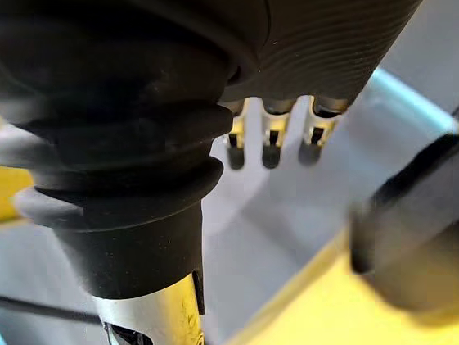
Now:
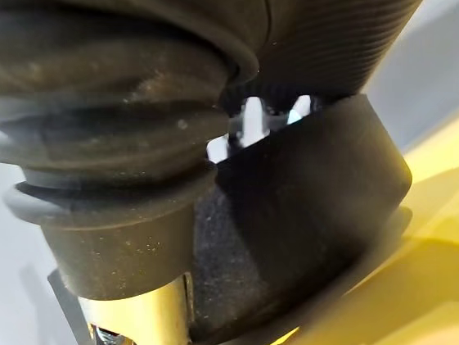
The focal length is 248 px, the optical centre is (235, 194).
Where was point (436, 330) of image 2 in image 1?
out of view
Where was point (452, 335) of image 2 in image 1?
out of view
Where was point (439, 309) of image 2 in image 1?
out of view
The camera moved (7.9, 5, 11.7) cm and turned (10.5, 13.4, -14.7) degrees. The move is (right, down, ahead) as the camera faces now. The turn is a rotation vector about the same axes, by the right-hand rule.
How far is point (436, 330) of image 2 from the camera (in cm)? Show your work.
Match in image 1: out of view, so can't triangulate
Depth by eye ≈ 11.5 cm
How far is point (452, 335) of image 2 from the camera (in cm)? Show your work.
Match in image 1: out of view, so can't triangulate
Depth by eye ≈ 10.1 cm
